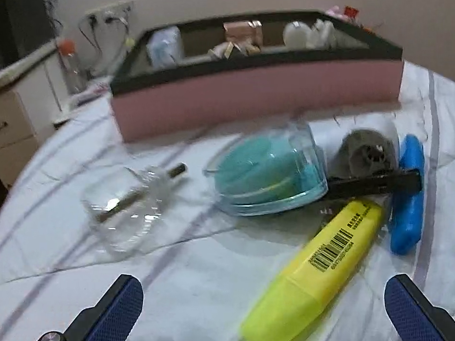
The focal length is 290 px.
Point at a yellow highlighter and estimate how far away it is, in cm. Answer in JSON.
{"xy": [316, 267], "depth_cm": 12.5}
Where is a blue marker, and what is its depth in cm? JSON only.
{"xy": [407, 194], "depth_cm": 15.0}
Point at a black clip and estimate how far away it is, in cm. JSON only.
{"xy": [373, 184], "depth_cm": 15.5}
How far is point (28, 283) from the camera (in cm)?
13.3
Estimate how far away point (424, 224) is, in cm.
15.6
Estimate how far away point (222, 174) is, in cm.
16.5
